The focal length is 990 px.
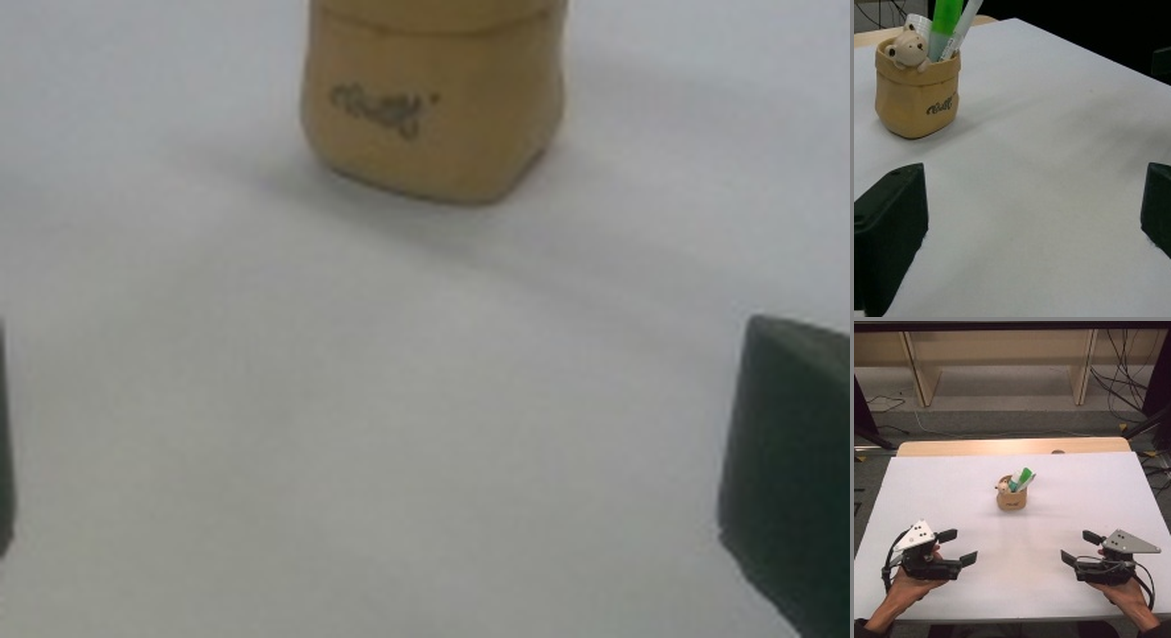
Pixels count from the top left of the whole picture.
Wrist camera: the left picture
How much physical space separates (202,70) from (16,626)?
0.262 metres

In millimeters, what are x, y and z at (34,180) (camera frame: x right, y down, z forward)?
(-140, -50, 338)

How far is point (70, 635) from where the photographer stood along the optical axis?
19.8 centimetres

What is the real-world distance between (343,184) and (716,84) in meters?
0.141

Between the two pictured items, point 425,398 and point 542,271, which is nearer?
point 425,398

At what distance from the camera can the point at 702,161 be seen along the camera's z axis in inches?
13.00

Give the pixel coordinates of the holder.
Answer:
[433, 66]

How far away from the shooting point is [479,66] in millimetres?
284

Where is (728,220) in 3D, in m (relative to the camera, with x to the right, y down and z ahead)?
(0.087, -0.029, 0.305)

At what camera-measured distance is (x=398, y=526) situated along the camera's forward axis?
220mm

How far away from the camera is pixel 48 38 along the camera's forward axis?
0.433 meters

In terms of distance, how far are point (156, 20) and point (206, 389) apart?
253mm

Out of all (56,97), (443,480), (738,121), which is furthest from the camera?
(56,97)

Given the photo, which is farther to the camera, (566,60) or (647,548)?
(566,60)

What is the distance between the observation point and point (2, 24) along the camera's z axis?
44.8 cm

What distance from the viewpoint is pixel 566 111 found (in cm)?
35.8

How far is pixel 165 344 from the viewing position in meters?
0.267

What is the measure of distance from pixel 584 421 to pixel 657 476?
22mm
